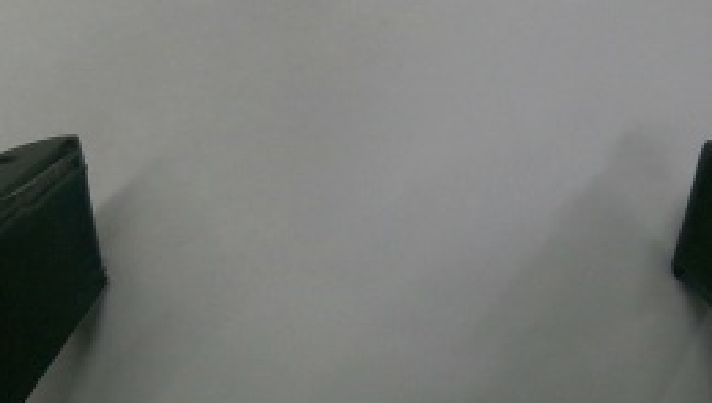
Operator: Is the surface at <1, 228> set back farther from the camera than the surface at <595, 9>? (Y/N)
Robot: N
Operator: i need the depth for the surface at <349, 308>
No need to be exact.
Robot: 98 mm
Operator: Work out how far the surface at <590, 250> is from the camera's viewpoint. No need to be exact.
Robot: 104 mm
Operator: What distance is there between the surface at <401, 344> and the surface at <349, 308>? No need to be exact.
Robot: 10 mm
Operator: Camera distance of the surface at <505, 401>? No need to be exact.
Robot: 95 mm
Operator: Give me the range from the camera to the surface at <157, 94>. No need to be exact.
Robot: 110 mm
Operator: Estimate the real-world distance between the surface at <1, 228> and the surface at <595, 9>. No need to be exact.
Robot: 114 mm
Operator: What is the depth value of the surface at <401, 344>? No need to be exact.
Robot: 97 mm
